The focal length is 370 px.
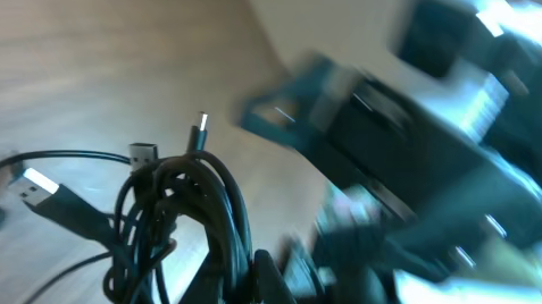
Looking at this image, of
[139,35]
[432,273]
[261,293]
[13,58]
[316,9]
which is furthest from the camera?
[316,9]

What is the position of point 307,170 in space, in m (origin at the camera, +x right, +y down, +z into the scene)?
(0.075, 0.039, 0.786)

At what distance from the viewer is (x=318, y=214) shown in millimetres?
764

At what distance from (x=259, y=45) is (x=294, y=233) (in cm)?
39.9

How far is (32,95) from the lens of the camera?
0.30 m

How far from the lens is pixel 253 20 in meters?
0.81

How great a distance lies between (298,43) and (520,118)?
727 mm

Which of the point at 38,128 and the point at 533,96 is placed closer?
the point at 533,96

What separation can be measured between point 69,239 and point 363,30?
73.2cm

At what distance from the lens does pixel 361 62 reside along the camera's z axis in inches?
33.47

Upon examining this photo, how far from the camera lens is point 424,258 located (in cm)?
17.8

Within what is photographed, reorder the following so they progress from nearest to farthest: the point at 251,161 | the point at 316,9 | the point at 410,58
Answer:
1. the point at 410,58
2. the point at 251,161
3. the point at 316,9

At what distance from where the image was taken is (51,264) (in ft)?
0.89

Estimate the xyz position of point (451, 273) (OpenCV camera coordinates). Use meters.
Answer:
(0.087, 0.059, 0.186)

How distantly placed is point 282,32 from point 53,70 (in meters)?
0.63

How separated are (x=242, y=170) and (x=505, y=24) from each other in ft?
1.37

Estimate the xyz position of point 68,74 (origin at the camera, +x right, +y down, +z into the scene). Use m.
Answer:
(-0.194, -0.074, 0.335)

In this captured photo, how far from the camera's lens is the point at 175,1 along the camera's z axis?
546 mm

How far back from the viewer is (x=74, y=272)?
284 millimetres

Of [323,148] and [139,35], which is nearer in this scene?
[323,148]

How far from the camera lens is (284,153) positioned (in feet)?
2.35

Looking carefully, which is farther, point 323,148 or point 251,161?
point 251,161

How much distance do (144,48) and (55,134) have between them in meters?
0.19
